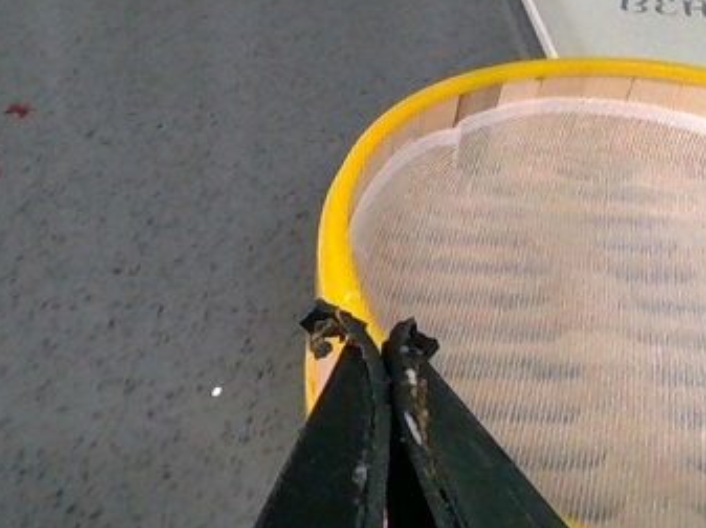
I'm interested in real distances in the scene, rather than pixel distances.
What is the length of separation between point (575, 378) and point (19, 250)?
0.640 ft

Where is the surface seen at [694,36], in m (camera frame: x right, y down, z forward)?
(0.204, -0.136, 0.505)

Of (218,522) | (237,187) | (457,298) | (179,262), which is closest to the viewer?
(218,522)

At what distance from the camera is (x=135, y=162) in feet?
1.141

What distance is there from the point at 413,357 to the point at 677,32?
18.84 inches

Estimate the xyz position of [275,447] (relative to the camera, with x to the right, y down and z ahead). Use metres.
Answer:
(-0.022, 0.052, 0.242)

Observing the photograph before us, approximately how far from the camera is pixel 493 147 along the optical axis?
0.300 meters

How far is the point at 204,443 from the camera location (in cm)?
24.1

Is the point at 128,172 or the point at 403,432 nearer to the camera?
the point at 403,432

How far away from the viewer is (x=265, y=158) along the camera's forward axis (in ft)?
1.177

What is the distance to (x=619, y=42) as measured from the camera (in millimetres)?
487

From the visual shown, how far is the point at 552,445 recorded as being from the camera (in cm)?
21.8

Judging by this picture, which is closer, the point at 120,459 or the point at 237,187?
the point at 120,459

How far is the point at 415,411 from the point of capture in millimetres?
86

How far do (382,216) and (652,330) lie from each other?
0.085m

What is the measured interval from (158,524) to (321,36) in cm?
31.2

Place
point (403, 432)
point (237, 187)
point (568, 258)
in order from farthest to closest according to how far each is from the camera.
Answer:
point (237, 187) > point (568, 258) > point (403, 432)

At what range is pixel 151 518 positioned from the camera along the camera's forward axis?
221 millimetres

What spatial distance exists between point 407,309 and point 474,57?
0.804 ft

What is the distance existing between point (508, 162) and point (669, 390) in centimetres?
10.2

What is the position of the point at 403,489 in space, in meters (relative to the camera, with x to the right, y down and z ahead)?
(0.005, 0.022, 0.084)

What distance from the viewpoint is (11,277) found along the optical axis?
0.936 feet

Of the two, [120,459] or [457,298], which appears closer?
[120,459]
